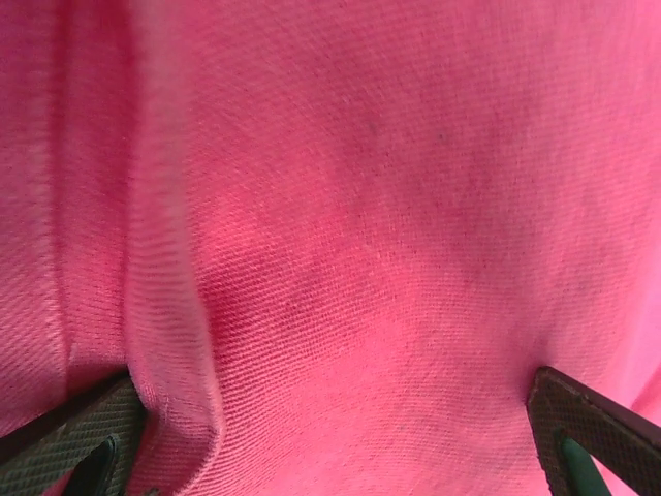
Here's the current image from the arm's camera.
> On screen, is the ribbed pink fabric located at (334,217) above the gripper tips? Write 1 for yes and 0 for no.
1.
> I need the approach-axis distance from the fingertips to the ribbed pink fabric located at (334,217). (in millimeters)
Still 16 millimeters.
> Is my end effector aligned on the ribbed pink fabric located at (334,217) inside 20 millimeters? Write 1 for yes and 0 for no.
0
